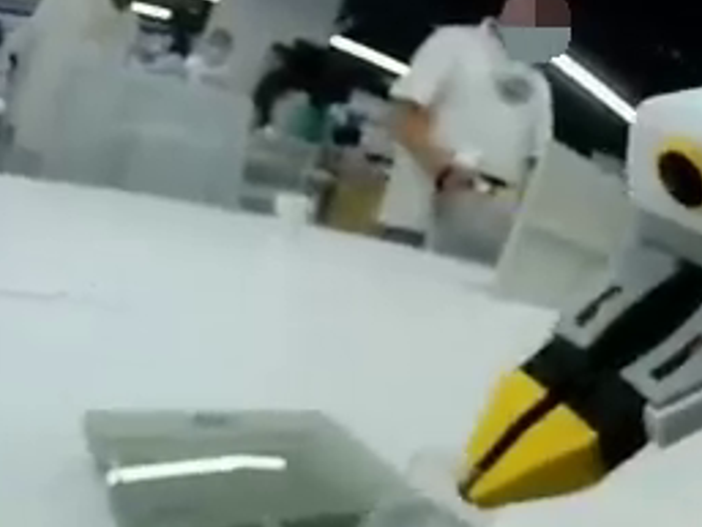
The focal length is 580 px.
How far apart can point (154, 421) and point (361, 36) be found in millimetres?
5146

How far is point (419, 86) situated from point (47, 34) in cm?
140.3

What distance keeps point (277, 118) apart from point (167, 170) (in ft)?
10.10

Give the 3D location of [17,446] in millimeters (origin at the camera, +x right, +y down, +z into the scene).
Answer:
(-197, 95, 287)

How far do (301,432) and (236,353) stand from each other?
170 mm

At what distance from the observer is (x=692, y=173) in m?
0.17

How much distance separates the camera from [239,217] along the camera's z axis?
3.948 ft

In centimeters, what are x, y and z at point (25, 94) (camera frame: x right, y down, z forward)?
(-119.4, -68.7, 186.1)

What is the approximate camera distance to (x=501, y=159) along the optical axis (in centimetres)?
170.1

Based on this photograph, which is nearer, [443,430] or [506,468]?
[506,468]

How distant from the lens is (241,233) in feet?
3.40

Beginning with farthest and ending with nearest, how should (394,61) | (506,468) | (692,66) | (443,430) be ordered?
(394,61) > (692,66) > (443,430) > (506,468)

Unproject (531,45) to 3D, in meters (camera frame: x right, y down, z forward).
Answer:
(0.536, -0.706, 1.674)

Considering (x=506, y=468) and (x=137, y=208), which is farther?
(x=137, y=208)

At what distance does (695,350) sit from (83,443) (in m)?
0.33

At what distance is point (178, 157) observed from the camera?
1243mm

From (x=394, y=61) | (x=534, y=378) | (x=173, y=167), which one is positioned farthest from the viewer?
(x=394, y=61)

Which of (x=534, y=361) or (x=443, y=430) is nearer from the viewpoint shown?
(x=534, y=361)

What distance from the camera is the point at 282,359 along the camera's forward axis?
0.53 metres

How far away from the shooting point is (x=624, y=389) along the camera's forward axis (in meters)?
0.18

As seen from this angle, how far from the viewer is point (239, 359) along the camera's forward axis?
0.51 metres

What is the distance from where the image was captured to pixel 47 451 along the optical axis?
29.3 centimetres

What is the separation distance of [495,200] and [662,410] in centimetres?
156.9
